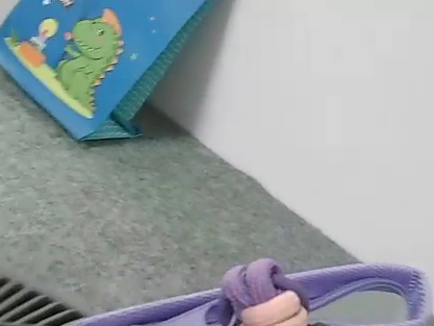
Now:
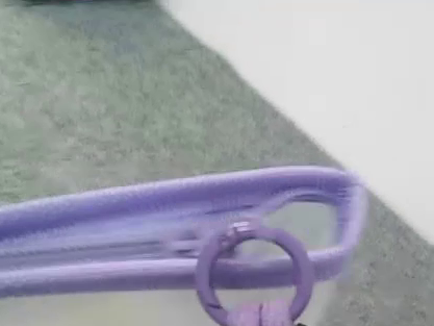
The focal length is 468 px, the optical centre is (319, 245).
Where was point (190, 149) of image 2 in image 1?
[227, 259]
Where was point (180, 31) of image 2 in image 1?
[214, 159]
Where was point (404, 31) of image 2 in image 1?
[412, 145]
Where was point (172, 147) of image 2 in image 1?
[211, 258]
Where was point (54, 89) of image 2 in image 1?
[109, 215]
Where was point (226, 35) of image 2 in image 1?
[254, 160]
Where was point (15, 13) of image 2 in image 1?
[75, 154]
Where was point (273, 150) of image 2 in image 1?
[301, 255]
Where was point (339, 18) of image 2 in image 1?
[354, 138]
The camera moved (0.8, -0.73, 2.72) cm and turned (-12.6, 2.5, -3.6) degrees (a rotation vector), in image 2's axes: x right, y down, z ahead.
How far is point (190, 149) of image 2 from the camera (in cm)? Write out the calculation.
In image 1: (227, 259)
Lens distortion: small
Without the rotation = (227, 259) rotated by (12.6, -2.5, 3.6) degrees = (206, 148)
Shift in x = 206 - 190 = 16 px
Pixels from centre = 206 - 319 = -113 px
Depth = (focal length * move right - pixels from centre * move ahead) / shift = (468 * 0.8 - (-113) * 2.72) / 16 = (374.4 - (-307.36)) / 16 = 681.76 / 16 = 42.6 cm
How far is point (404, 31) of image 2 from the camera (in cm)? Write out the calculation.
In image 1: (412, 145)
Lens distortion: small
Without the rotation = (412, 145) rotated by (12.6, -2.5, 3.6) degrees = (407, 38)
Shift in y = 38 - 31 = 7 px, too small to triangulate
Depth by eye ~ 42.8 cm
